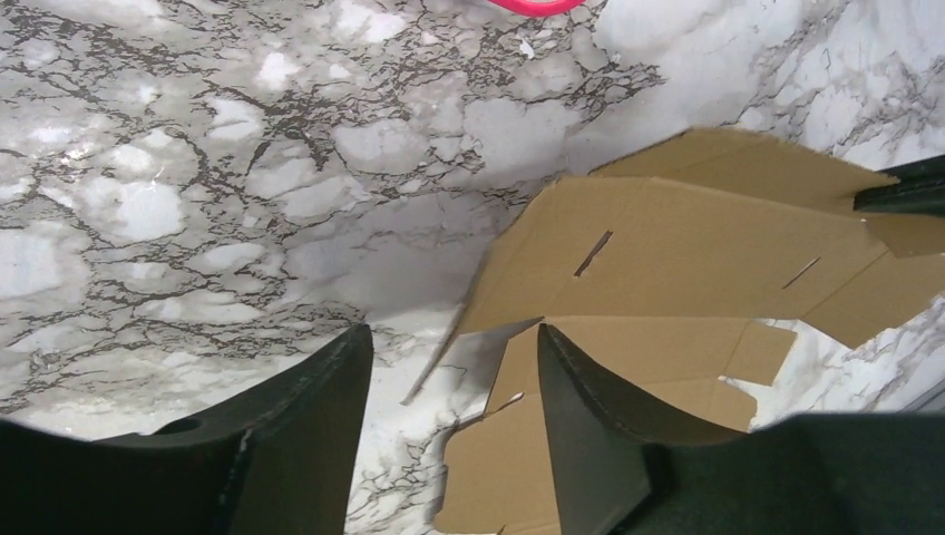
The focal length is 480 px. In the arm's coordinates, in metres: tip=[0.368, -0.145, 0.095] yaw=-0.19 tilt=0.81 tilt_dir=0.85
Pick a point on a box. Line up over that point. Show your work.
Box: pixel (707, 236)
Spot straight below the gripper: (378, 284)
Gap right in the image ≈ 0.145 m
Gap up in the image ≈ 0.020 m
Image right, in the arm's axes = (cos(yaw), sin(yaw)) = (cos(-0.19), sin(-0.19)) = (0.982, -0.189)
Image up, in the arm's axes = (-sin(yaw), cos(yaw)) = (0.189, 0.982)
Move = gap right · image right + gap up · image up = 0.145 · (0.982, -0.189) + 0.020 · (0.189, 0.982) = (0.146, -0.008) m
Target = tip + move = (0.368, -0.145) + (0.146, -0.008) = (0.514, -0.153) m
Length of the move = √(0.146² + (-0.008)²) = 0.146 m
Lined up before moving (within 0.02 m)? 0.146 ≥ 0.02, so no
